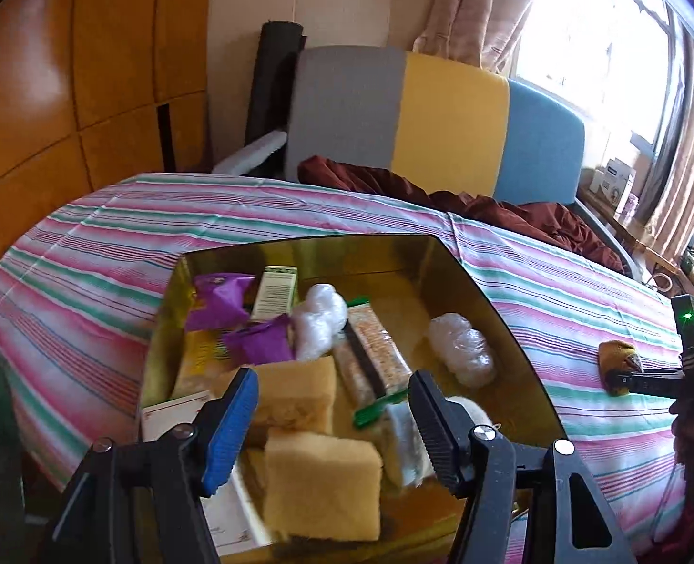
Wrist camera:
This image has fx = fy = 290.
[INFO] real distance the point at (532, 246) to the point at (124, 468) (centimetres): 58
[INFO] camera-to-point at (216, 250) distance (centimetres): 26
[INFO] greater camera distance (the point at (268, 280), the point at (279, 388)): point at (268, 280)
[INFO] sensor-to-point at (414, 169) distance (centimetres): 93
[INFO] depth of the point at (532, 246) (centimetres): 46
[INFO] the point at (124, 468) observed depth (centimetres): 5
